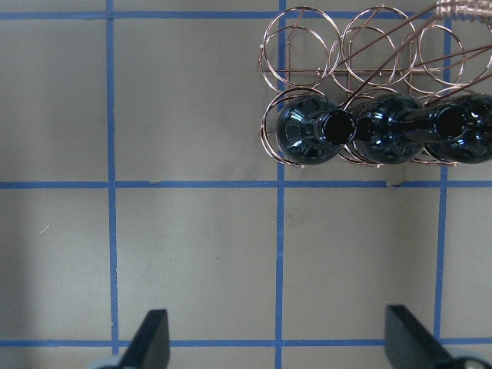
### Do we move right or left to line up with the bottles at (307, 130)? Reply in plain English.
Should be right.

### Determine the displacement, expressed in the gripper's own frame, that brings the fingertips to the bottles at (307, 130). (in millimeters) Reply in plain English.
You'd move 39 mm right, 92 mm up and 156 mm forward.

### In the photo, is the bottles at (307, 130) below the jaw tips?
No.

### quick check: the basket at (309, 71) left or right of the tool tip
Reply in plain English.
It's right for the basket at (309, 71).

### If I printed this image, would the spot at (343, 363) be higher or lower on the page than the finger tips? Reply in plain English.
The spot at (343, 363) is lower in the image.

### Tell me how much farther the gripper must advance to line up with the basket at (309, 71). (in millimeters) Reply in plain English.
363 mm more.

